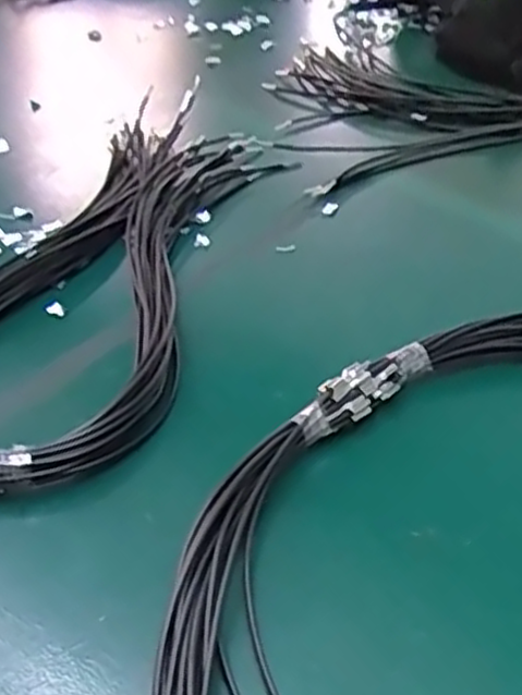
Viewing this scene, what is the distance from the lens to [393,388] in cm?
51.1

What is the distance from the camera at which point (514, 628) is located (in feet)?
1.26

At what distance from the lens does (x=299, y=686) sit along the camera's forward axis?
35.3cm

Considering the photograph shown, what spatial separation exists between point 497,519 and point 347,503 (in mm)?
92

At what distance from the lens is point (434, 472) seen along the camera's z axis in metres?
0.47

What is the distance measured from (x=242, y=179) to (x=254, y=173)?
17 millimetres

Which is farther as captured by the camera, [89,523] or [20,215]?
[20,215]

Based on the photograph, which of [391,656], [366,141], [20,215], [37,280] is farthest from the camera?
[366,141]

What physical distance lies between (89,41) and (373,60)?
0.38 metres

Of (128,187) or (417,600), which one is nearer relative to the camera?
(417,600)

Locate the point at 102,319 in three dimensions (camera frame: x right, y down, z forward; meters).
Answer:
(-0.122, -0.018, 0.617)

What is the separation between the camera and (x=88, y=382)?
546 millimetres

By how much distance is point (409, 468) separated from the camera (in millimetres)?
473

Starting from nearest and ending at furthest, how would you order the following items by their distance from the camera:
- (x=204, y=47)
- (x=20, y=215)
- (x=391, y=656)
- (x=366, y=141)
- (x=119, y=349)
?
(x=391, y=656)
(x=119, y=349)
(x=20, y=215)
(x=366, y=141)
(x=204, y=47)

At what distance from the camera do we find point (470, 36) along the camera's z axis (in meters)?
0.99

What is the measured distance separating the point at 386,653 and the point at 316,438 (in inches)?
5.90

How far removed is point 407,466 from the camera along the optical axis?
0.47 m

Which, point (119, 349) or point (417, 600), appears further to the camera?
point (119, 349)

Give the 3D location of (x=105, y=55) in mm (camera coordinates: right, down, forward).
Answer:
(-195, -359, 1083)

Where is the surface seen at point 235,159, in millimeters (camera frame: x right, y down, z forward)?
(-22, -171, 779)

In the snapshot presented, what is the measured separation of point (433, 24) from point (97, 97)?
464 mm

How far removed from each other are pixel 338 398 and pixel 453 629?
0.546 ft

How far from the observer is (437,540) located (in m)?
0.43
